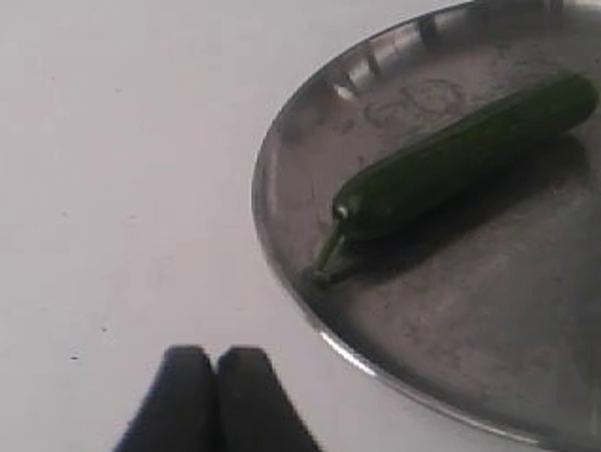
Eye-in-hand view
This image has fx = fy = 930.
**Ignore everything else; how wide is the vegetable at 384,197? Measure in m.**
Best guess: 0.021 metres.

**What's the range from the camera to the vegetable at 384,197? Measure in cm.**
29.5 centimetres.

